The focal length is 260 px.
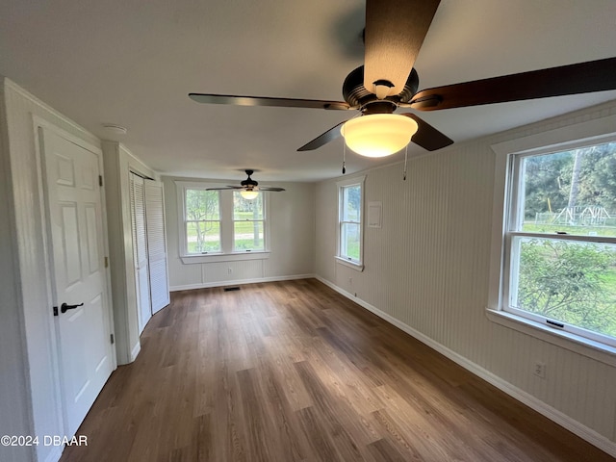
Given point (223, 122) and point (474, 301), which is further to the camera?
point (474, 301)

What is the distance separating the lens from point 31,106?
149 centimetres

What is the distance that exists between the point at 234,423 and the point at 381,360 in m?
1.57

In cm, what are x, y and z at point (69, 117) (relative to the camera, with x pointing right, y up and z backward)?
(-169, 80, -181)

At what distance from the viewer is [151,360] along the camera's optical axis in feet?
8.99

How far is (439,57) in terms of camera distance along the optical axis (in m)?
1.10

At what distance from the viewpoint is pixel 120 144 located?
2.51 meters

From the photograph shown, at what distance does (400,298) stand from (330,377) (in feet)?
4.99

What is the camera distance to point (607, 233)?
1695mm

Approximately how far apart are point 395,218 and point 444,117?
1.82m

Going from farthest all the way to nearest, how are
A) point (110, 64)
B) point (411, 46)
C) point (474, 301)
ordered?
point (474, 301) → point (110, 64) → point (411, 46)

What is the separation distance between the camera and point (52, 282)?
1643 millimetres

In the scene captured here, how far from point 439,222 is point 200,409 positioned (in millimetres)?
2883

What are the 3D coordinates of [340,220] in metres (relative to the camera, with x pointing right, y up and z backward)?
(0.63, 0.20, -4.97)

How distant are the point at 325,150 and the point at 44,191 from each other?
7.48 feet

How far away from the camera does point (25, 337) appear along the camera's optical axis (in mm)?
1399

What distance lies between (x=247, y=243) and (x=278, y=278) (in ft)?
3.49

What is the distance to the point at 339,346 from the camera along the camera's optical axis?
304cm

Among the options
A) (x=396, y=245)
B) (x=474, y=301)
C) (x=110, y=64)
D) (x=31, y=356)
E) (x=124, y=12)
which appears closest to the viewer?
(x=124, y=12)

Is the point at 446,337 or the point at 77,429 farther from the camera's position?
the point at 446,337

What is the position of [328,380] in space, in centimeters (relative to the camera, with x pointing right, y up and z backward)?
(19, -141, -241)

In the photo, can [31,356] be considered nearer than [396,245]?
Yes

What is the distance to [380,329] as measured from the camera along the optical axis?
136 inches
